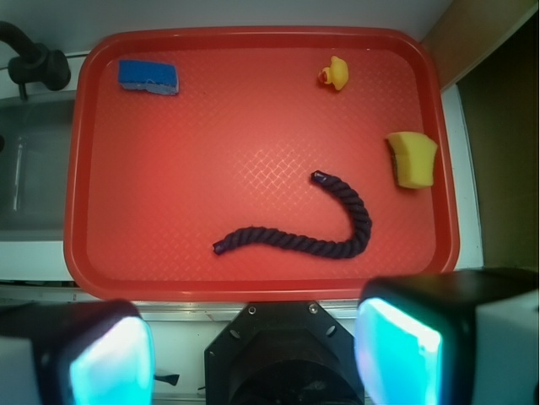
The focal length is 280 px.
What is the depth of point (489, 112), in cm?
27.7
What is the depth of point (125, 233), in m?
0.292
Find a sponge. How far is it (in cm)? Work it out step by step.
Position in the image: (415, 149)
Edge pixels: (412, 132), (412, 187)
Span in pixels = 187 - 132 = 55 px
True span ≈ 5.8 cm
Depth = focal length * true span / span in pixels = 280 * 5.8 / 55 = 29.5 cm
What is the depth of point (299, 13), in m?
0.299
